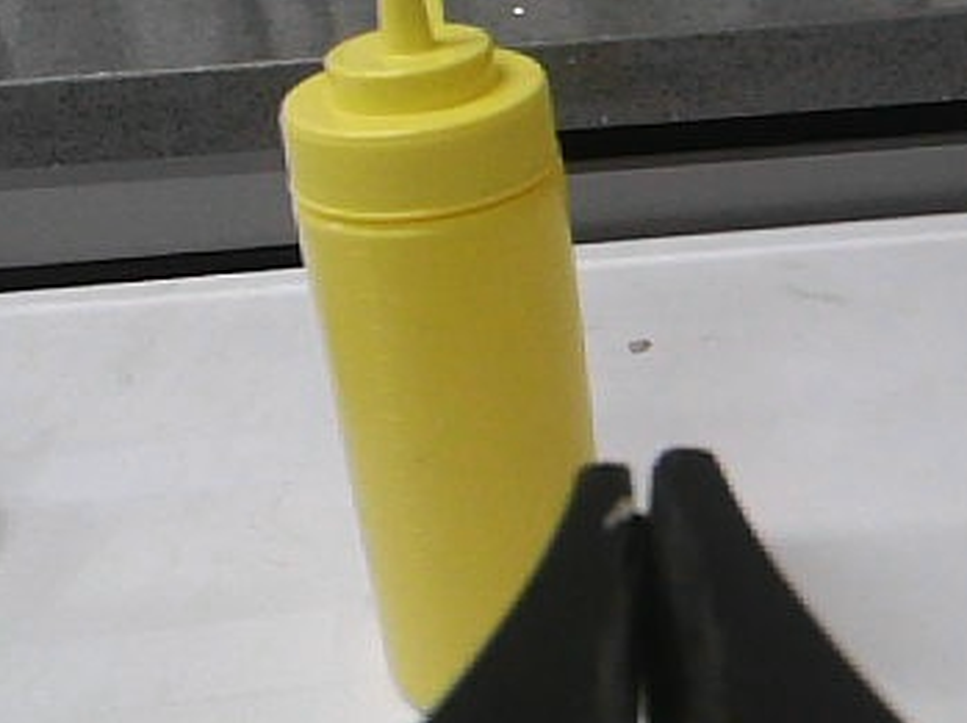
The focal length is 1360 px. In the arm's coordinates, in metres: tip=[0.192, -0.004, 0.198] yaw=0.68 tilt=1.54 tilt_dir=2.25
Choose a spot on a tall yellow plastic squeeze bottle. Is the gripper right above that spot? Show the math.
Tall yellow plastic squeeze bottle: at (428, 184)
Going straight down, the gripper lands: below the image
Offset right in the image ≈ -0.054 m
Offset up in the image ≈ 0.173 m
Image right, in the arm's axes = (cos(yaw), sin(yaw)) = (cos(0.68), sin(0.68)) = (0.778, 0.629)
Image up, in the arm's axes = (-sin(yaw), cos(yaw)) = (-0.629, 0.778)
Move = offset right × image right + offset up × image up = -0.054 × (0.778, 0.629) + 0.173 × (-0.629, 0.778) = (-0.151, 0.101) m
New position = tip + move = (0.192, -0.004) + (-0.151, 0.101) = (0.041, 0.097) m
Length of the move = √((-0.151)² + 0.101²) = 0.182 m
Lined up (within 0.02 m)? 0.182 ≥ 0.02, so no
